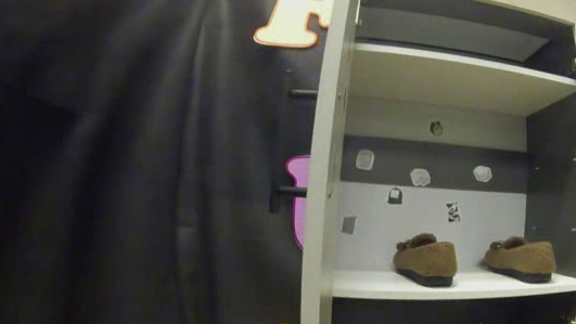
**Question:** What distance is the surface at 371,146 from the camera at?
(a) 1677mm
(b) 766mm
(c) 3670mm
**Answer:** (b) 766mm

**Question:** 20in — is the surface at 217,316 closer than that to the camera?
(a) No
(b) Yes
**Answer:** (a) No

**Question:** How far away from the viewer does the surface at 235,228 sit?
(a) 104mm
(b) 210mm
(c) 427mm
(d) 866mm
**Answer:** (d) 866mm

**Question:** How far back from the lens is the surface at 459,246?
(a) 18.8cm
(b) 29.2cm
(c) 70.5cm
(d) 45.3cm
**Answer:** (c) 70.5cm

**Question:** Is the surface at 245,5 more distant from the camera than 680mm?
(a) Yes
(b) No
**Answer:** (a) Yes

